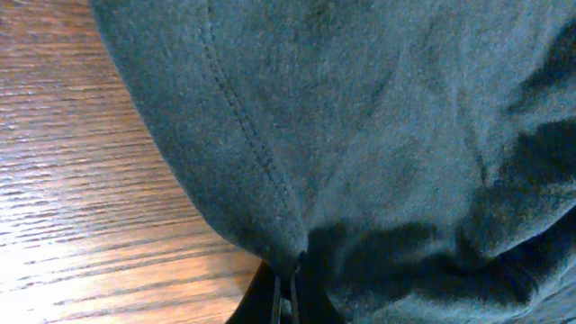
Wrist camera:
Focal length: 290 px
how far away is the spot at [355, 193] from the spot at [169, 82]
I need it in centimetres.
7.1 centimeters

From where this photo was taken, how far away is the spot at [355, 193]? I need it in centimetres.
10.7 centimeters

i need the depth for the spot at [21, 273]
I need it in centimetres.
8.8 centimeters

How far back from the lens is the spot at [223, 239]? I need it in centimetres.
10.4 centimeters

From this vantage point, how far off is the spot at [450, 231]? I need it in centimetres.
12.5 centimeters

